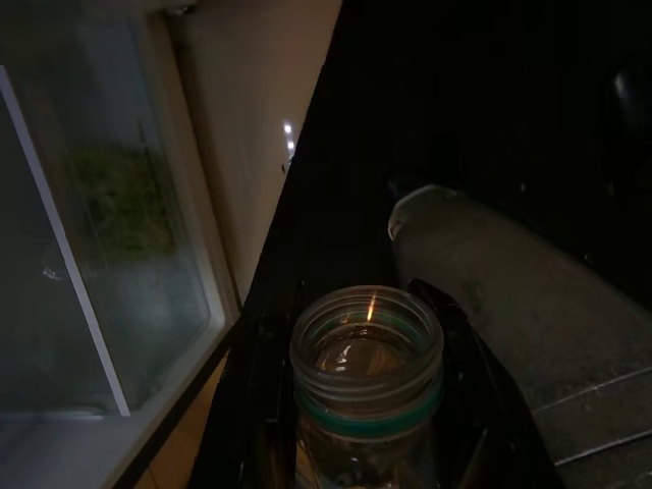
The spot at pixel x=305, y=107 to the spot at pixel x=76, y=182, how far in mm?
306 mm

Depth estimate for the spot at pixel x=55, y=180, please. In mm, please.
415 mm

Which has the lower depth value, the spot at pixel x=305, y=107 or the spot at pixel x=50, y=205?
the spot at pixel x=50, y=205

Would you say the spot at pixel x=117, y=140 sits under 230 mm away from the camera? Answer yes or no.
no

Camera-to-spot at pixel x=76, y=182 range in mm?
443 mm

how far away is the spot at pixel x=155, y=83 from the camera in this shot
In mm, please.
569 mm

